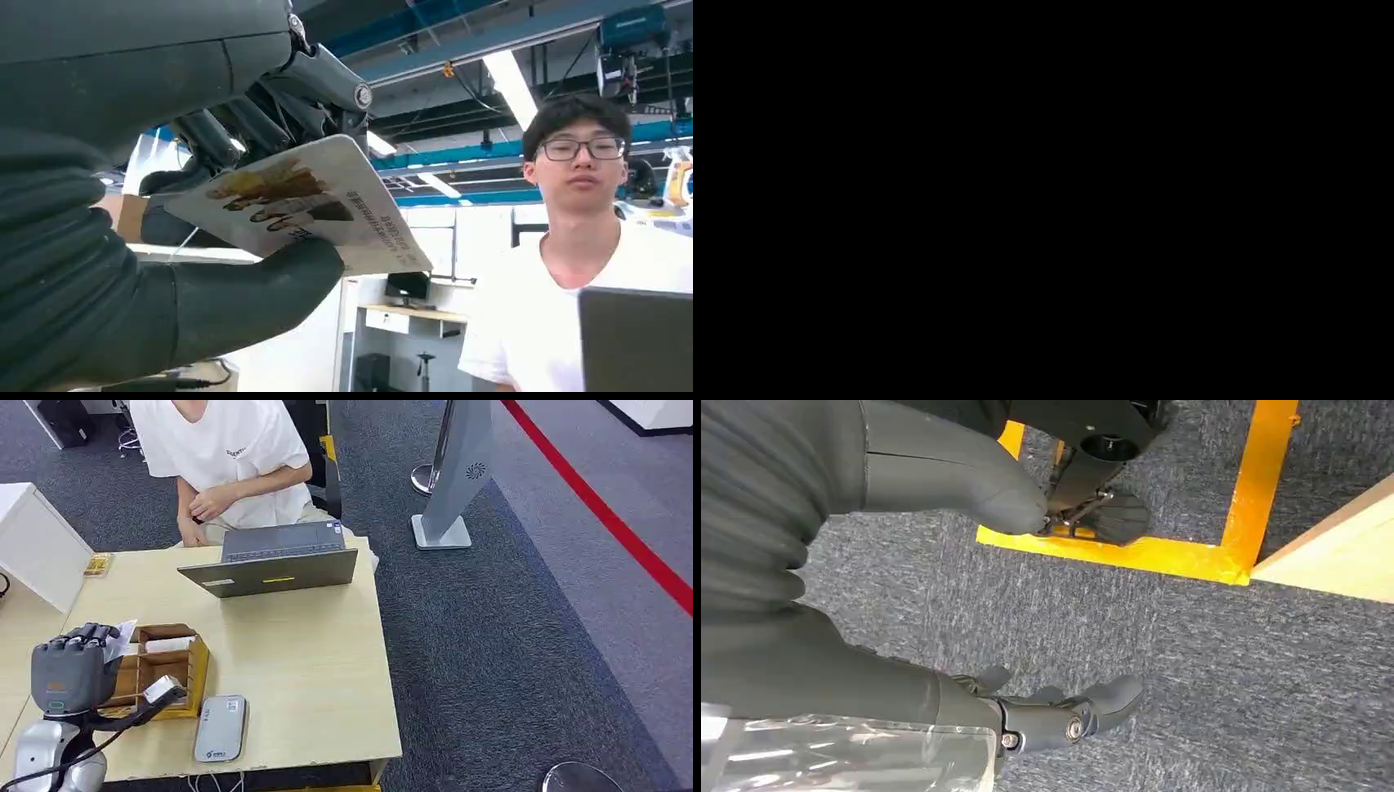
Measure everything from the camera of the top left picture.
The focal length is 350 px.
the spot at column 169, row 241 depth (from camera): 25.4 inches
